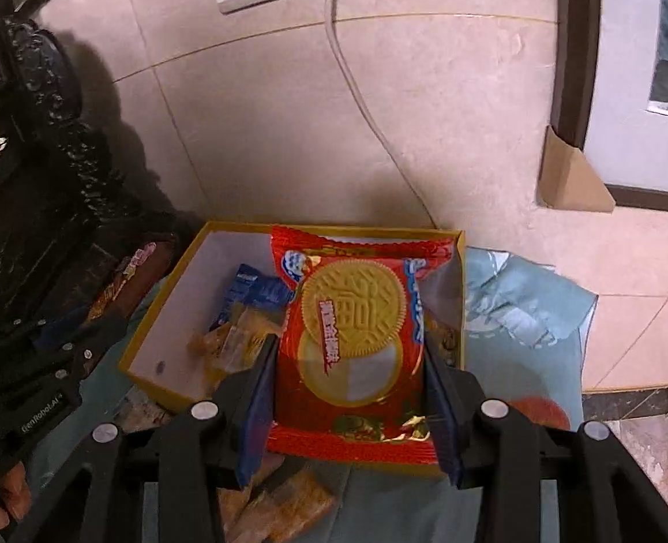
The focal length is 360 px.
[request] Give me the difference in range between the spot at pixel (243,356) and the spot at pixel (450,19), the first being farther. Report lengths in cm. Roughly is fine. Leave out the unit.
[reply] 10
[request] Camera-to-spot at pixel (302,321) range (cm)? Roughly is fine. Leave out the unit.
[reply] 10
[request] What distance separates the spot at pixel (177,25) from the camera (cm)? Roughly is fine. Leave out the unit.
[reply] 31
[request] Tell me the distance between the camera and the spot at pixel (190,358). Report lengths in cm. Roughly is fine. Leave out the unit.
[reply] 42
[request] From where this photo was taken, how far away is the spot at pixel (142,97) (cm)? Roughly is fine. Leave out the unit.
[reply] 40
